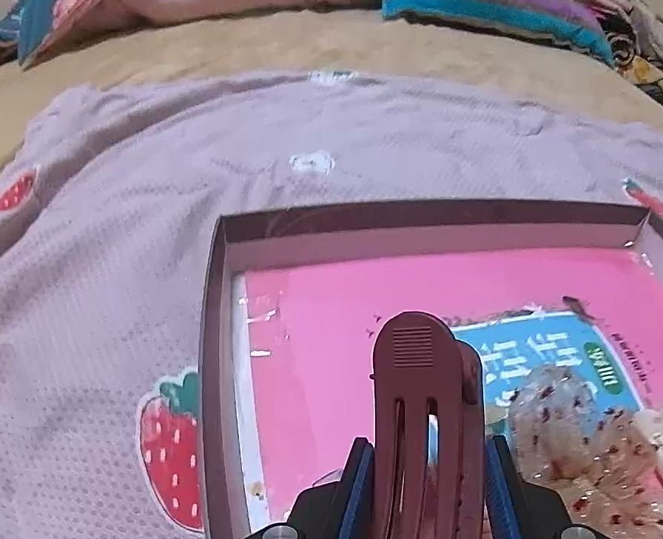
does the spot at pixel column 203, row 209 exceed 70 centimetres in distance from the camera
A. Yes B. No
B
